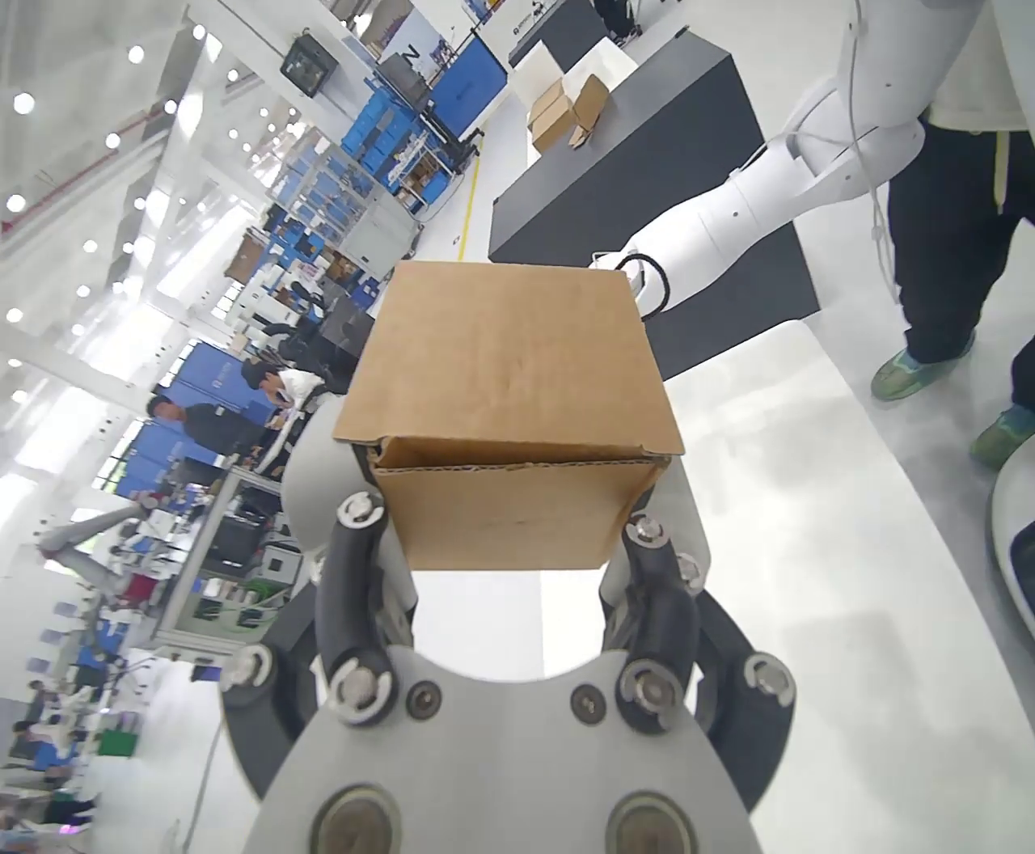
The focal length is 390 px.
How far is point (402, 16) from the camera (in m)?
5.188
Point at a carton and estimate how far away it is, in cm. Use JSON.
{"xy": [509, 404], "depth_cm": 9.9}
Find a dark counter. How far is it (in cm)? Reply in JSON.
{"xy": [647, 162], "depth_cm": 92.9}
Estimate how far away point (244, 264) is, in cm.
584.2
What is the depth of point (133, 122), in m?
4.986
